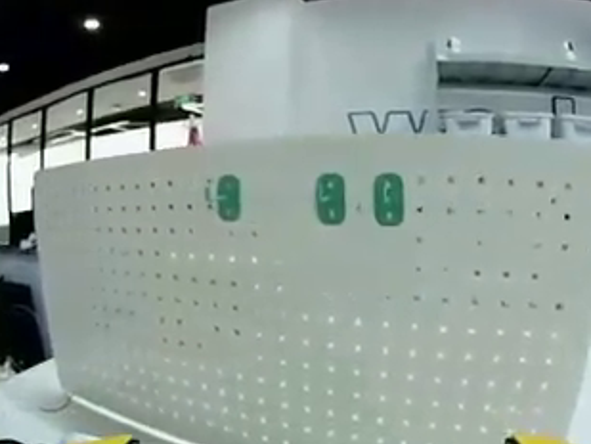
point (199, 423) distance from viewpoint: 446 millimetres
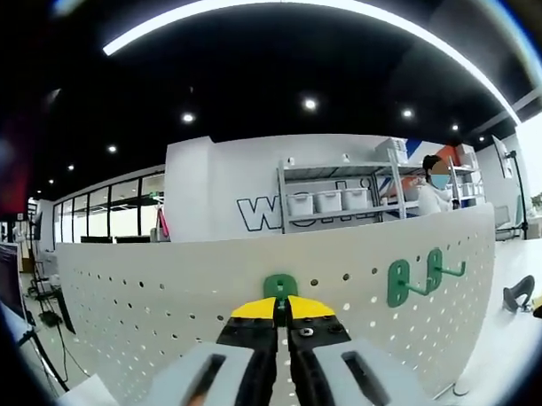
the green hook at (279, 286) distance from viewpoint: 125 millimetres
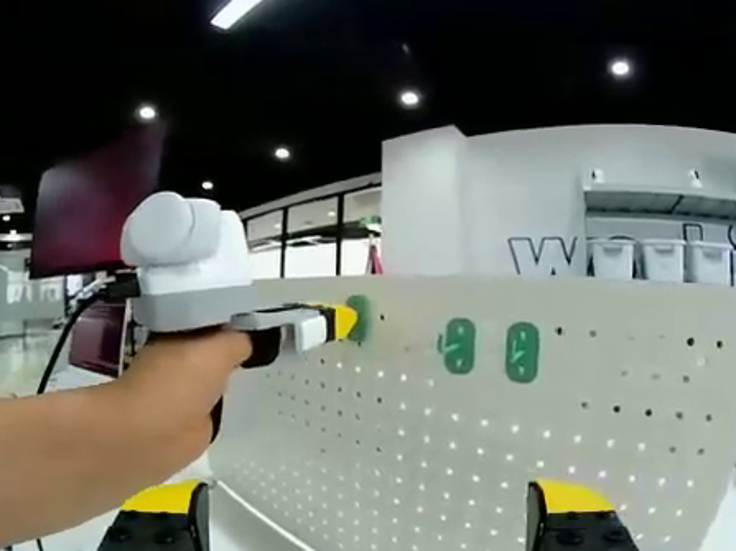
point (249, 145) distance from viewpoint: 4138 millimetres
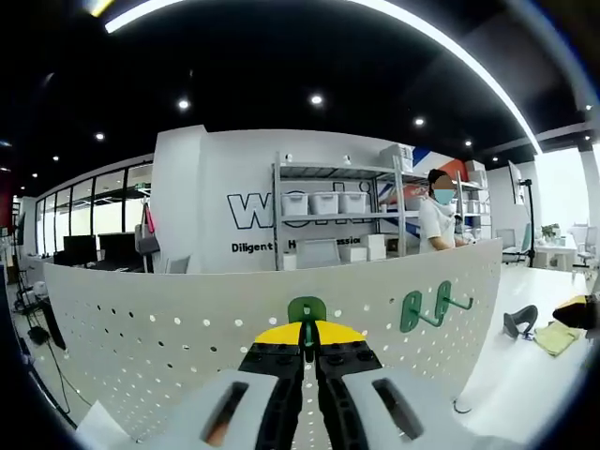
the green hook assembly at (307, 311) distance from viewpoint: 109 millimetres
